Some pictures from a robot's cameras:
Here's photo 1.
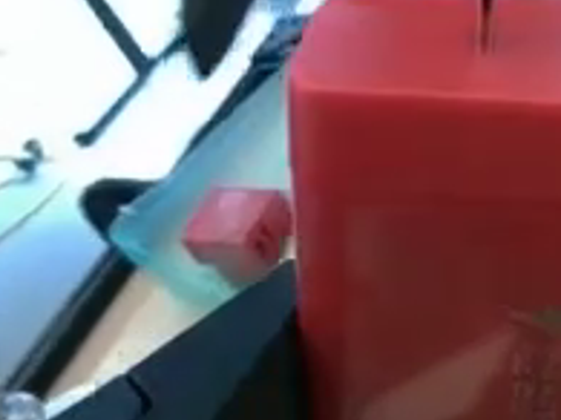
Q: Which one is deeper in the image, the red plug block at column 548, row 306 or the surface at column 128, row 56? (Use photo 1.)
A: The surface at column 128, row 56.
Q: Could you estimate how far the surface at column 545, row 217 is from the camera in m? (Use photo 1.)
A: 0.076 m.
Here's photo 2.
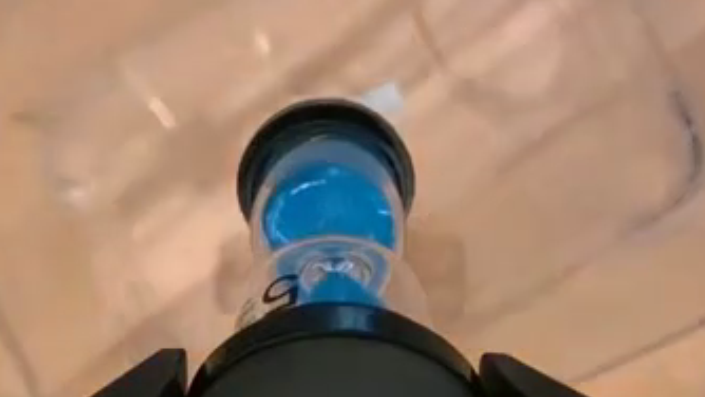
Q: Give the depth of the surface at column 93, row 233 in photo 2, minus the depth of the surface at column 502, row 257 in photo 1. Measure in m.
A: 0.182 m.
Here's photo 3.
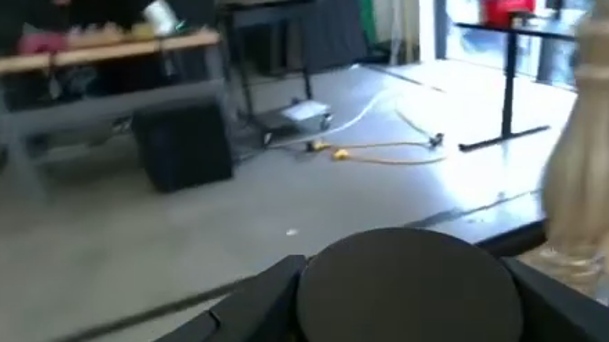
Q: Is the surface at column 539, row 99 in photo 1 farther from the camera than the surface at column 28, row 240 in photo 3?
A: Nope.
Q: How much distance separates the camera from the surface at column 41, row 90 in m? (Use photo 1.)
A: 3.612 m.
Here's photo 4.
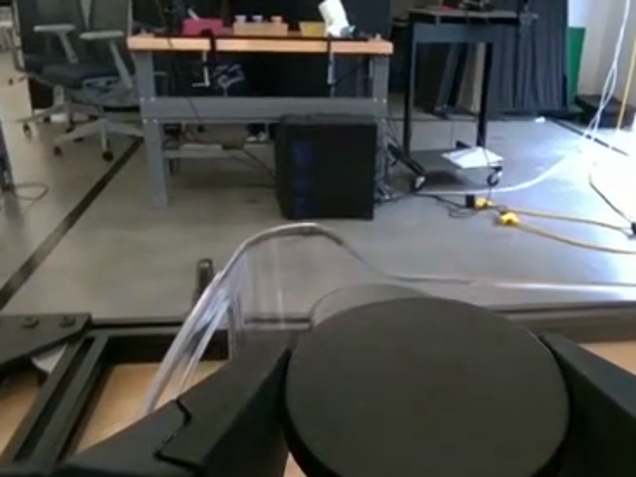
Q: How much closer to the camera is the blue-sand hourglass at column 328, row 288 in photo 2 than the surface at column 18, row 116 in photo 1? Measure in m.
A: 3.418 m.
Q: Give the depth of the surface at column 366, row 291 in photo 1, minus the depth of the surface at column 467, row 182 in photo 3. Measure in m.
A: -2.367 m.
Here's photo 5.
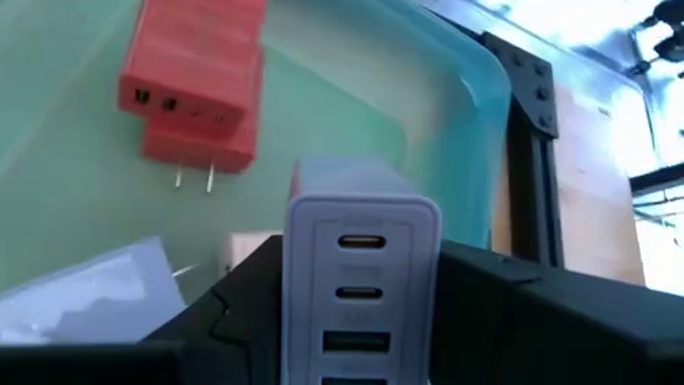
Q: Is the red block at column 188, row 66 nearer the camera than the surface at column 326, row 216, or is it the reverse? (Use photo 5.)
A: The surface at column 326, row 216.
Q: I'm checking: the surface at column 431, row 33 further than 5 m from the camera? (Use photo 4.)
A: Nope.
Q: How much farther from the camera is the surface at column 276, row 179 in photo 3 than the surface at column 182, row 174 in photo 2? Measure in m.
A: 2.550 m.
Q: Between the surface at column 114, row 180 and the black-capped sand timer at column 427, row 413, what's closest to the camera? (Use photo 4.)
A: The black-capped sand timer at column 427, row 413.
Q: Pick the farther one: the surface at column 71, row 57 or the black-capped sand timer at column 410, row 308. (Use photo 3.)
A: The surface at column 71, row 57.
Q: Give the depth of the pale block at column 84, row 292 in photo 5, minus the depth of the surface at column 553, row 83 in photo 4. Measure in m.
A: -4.587 m.
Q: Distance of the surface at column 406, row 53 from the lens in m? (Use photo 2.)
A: 0.266 m.
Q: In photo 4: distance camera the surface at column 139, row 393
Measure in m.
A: 0.306 m.
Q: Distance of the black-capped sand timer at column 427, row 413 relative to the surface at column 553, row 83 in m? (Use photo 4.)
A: 5.244 m.
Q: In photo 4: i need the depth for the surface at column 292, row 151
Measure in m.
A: 2.732 m.
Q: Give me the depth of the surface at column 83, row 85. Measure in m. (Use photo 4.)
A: 3.654 m.
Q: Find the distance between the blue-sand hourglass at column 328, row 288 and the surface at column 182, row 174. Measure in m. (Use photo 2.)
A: 0.170 m.
